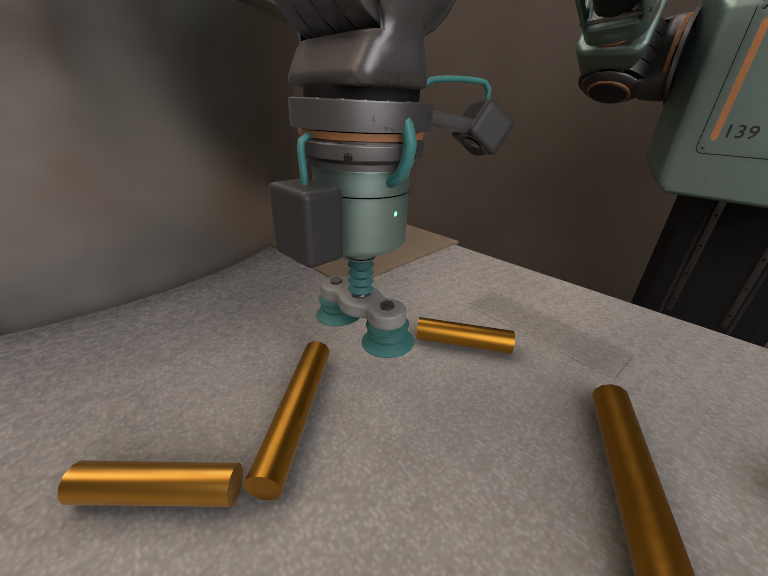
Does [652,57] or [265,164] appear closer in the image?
[265,164]

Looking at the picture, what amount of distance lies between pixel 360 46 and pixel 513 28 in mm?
1200

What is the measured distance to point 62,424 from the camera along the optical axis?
0.214 meters

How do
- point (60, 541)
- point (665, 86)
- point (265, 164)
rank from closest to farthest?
point (60, 541) < point (265, 164) < point (665, 86)

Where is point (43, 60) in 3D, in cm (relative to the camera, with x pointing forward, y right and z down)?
(24.7, -24.5, -16.3)

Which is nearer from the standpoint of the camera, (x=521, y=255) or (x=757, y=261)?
(x=757, y=261)

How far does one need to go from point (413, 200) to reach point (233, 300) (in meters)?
1.257

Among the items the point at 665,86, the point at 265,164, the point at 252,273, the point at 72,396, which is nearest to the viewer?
the point at 72,396

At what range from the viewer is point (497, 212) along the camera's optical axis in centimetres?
125.2

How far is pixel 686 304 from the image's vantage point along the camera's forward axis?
0.715m

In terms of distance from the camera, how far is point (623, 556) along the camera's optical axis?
0.530 feet

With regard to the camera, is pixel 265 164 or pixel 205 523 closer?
pixel 205 523

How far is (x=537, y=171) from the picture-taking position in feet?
3.646

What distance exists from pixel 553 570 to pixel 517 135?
1203 mm

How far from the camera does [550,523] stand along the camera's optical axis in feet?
0.568

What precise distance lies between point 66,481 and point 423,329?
23.3 cm

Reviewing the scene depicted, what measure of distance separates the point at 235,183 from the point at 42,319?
219mm

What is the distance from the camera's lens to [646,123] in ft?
2.912

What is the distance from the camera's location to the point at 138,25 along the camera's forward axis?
0.279 m

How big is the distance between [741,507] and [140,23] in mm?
521

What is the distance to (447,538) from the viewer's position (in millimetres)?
166

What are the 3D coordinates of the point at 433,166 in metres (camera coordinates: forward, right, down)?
(1.382, 0.199, -0.489)

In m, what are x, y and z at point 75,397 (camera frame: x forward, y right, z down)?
(0.234, -0.210, 0.074)
